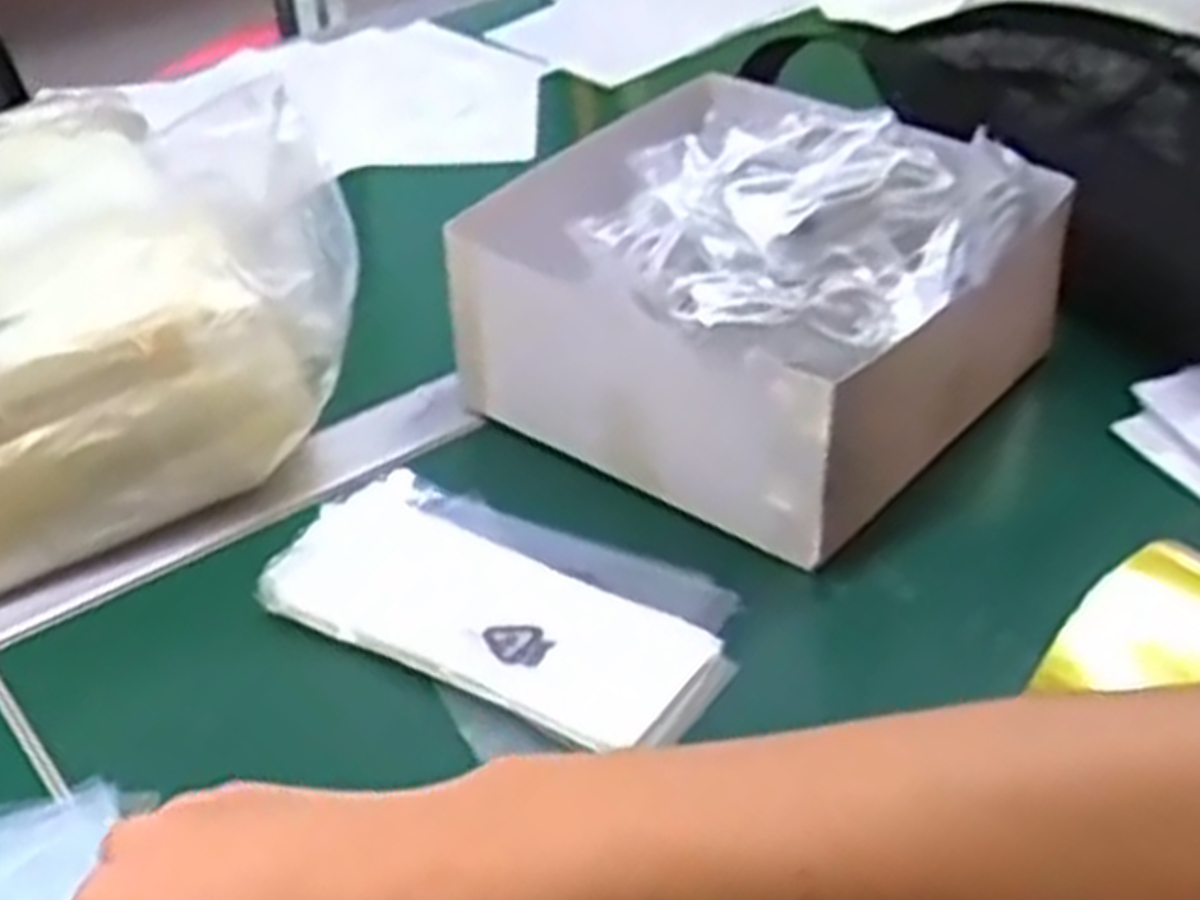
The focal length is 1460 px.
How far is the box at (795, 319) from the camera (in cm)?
66.1
